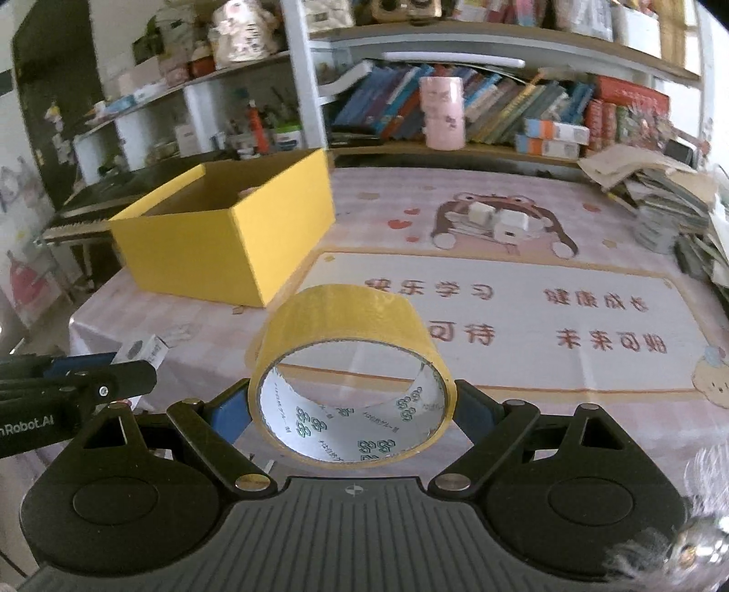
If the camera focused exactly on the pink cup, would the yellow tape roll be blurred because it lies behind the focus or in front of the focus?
in front of the focus
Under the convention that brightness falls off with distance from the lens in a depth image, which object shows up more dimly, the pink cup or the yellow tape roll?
the pink cup
